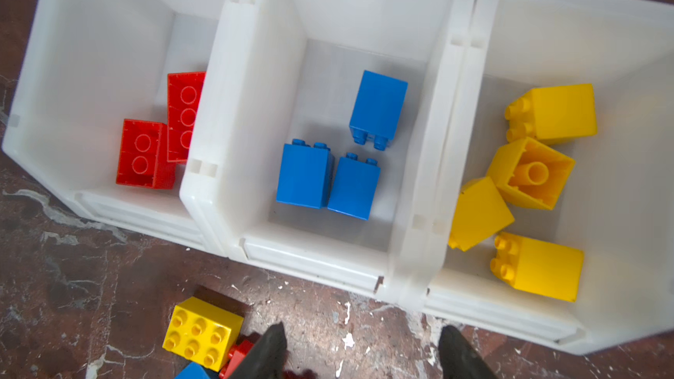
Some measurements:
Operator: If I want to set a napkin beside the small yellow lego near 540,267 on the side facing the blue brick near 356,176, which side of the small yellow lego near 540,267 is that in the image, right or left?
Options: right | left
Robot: left
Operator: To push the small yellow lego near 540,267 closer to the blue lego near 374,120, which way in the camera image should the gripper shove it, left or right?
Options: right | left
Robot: left
